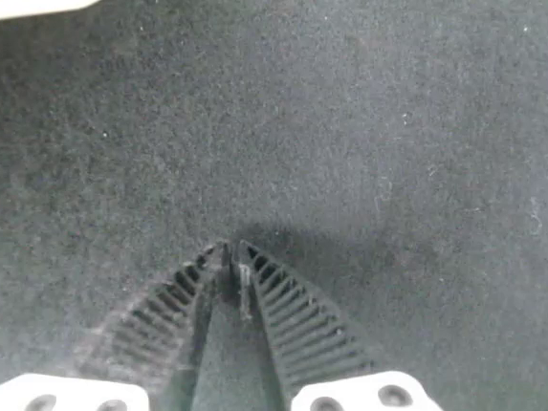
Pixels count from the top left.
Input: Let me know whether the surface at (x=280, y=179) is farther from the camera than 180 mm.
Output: no
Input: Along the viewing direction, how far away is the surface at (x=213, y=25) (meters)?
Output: 0.134 m
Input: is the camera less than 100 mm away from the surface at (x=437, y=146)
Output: no
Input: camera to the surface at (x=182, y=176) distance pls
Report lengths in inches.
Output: 5.3 in
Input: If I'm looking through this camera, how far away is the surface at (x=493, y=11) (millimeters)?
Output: 149 mm
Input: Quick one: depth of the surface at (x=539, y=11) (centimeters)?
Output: 15.1 cm
